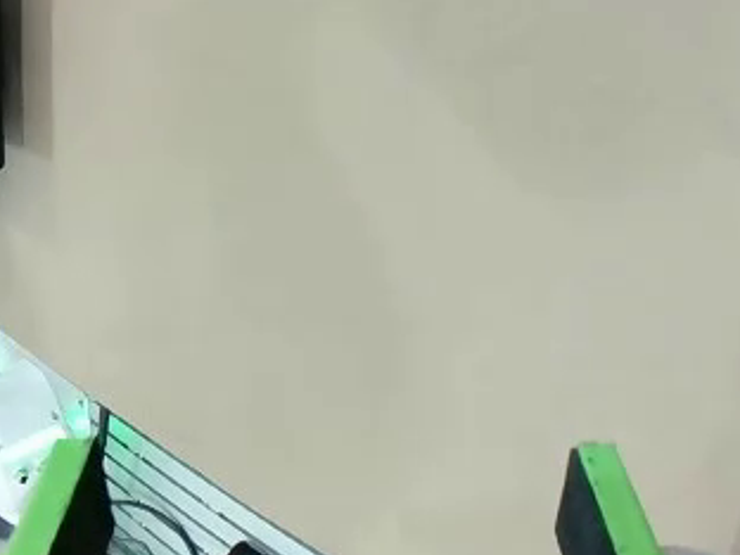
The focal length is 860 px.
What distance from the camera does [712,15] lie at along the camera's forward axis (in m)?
0.27

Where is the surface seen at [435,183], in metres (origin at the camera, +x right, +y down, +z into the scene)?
(0.028, -0.040, 0.360)

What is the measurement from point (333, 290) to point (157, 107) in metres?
0.16

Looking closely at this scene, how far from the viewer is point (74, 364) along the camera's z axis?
0.60 m

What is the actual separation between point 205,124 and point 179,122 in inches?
0.91

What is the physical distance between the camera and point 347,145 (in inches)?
15.22

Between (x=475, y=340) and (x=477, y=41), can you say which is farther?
(x=475, y=340)

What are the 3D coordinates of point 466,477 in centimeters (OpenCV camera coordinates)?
(4.5, 9.3, 38.3)

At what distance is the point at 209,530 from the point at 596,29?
0.64 meters

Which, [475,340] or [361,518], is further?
[361,518]

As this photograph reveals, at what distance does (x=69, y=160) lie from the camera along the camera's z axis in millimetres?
549

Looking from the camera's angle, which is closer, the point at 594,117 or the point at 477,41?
the point at 594,117

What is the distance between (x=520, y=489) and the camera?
36.4 centimetres

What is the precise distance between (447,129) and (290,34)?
100 mm

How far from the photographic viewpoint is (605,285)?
1.042 ft

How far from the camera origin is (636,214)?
0.30 meters

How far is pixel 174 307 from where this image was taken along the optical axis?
1.652 ft

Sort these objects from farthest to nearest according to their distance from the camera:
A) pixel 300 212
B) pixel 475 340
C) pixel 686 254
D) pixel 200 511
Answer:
1. pixel 200 511
2. pixel 300 212
3. pixel 475 340
4. pixel 686 254

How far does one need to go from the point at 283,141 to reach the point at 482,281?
0.13m

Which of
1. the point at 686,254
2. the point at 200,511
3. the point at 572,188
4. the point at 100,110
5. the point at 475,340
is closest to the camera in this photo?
the point at 686,254

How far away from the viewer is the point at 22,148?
59.3 centimetres

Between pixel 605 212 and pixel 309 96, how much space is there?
0.16m

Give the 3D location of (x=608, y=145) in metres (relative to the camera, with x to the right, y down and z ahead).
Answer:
(0.089, -0.048, 0.304)
